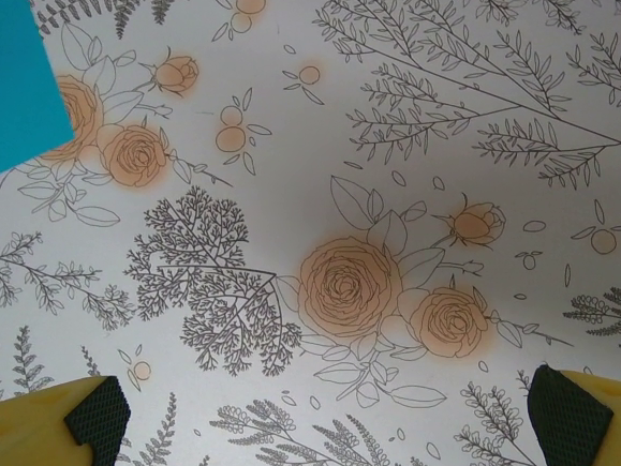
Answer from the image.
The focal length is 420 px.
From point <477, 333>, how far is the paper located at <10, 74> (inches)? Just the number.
9

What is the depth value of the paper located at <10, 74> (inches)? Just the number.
8

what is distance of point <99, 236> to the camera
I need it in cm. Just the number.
18

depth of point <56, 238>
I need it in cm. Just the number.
18

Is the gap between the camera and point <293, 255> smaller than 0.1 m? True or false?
False

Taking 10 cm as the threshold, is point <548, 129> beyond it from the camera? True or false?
True

